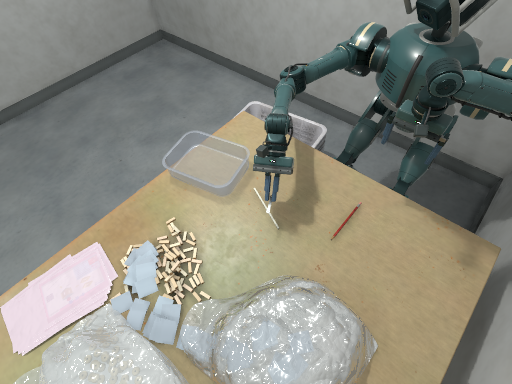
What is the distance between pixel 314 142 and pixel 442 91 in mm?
1245

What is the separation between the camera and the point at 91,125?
93.93 inches

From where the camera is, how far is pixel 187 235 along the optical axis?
88.3 centimetres

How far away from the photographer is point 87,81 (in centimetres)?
279.9

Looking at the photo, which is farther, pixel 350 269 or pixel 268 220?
pixel 268 220

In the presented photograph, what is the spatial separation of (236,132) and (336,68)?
0.448 m

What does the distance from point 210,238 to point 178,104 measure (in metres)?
1.923

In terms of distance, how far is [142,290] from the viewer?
0.780m

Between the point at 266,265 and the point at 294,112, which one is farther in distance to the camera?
the point at 294,112

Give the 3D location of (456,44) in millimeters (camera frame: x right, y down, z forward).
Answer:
(615, -452, 846)

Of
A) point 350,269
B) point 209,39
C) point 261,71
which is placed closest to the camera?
point 350,269

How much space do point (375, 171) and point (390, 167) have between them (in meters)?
0.110

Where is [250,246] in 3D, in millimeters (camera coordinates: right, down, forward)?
(-17, 167, 845)

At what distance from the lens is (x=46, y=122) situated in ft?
8.067

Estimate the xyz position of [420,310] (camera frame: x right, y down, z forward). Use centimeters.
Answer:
(42.2, 30.4, 70.7)

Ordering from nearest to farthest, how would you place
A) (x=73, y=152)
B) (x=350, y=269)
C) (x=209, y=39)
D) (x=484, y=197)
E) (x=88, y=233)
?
(x=350, y=269)
(x=88, y=233)
(x=484, y=197)
(x=73, y=152)
(x=209, y=39)

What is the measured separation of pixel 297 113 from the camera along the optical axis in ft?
7.450

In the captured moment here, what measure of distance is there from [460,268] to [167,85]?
104.80 inches

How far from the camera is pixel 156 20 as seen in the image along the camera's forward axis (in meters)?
3.050

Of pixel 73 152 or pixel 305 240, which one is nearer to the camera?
pixel 305 240

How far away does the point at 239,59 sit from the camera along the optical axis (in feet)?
8.378

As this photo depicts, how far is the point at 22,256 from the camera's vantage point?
1.699 m

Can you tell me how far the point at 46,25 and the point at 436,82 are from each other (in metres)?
3.088
